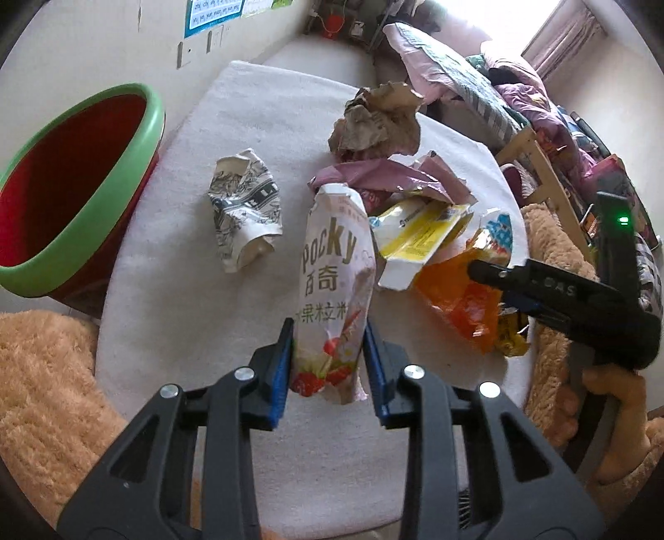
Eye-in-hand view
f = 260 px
more remote of pixel (x=301, y=118) and pixel (x=377, y=184): pixel (x=301, y=118)
Euclidean pixel (x=482, y=122)–pixel (x=118, y=316): 852 mm
pixel (x=301, y=452) depth value: 128 mm
farther of pixel (x=482, y=122) and pixel (x=118, y=316): pixel (x=482, y=122)
pixel (x=301, y=452) to pixel (x=294, y=278) straight line: 121 mm
pixel (x=294, y=278) depth: 179 mm
